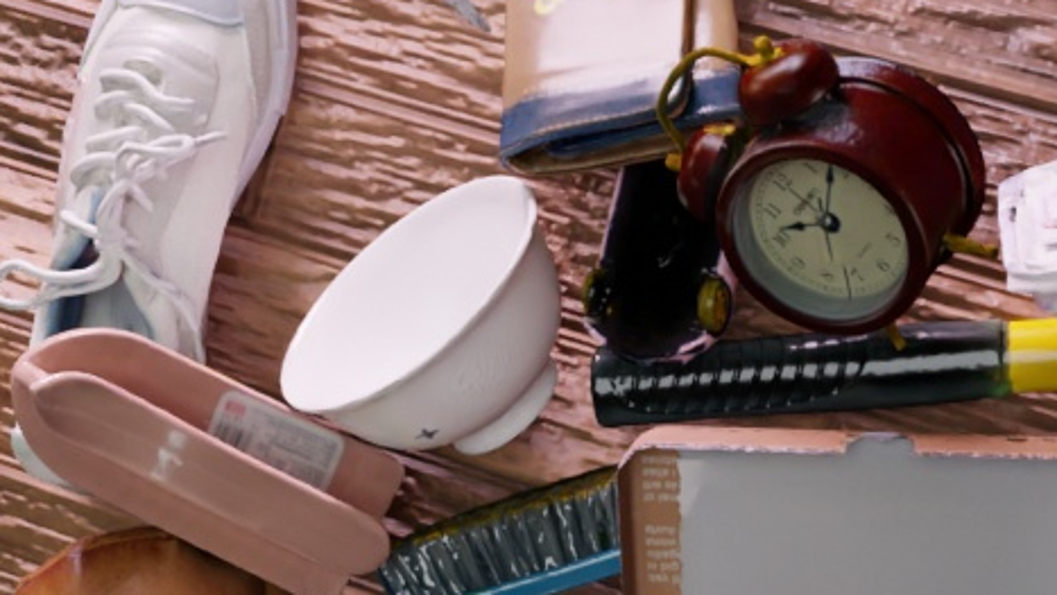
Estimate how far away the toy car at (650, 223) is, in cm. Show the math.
Endpoints: (690, 76), (678, 358)
Real size ~ 10.4 cm
Size in pixels = sqrt((690 - 678)**2 + (358 - 76)**2) = 282 px
Focal length ~ 2080 px
Depth = focal length * real size / size in pixels = 2080 * 10.4 / 282 = 76.7 cm
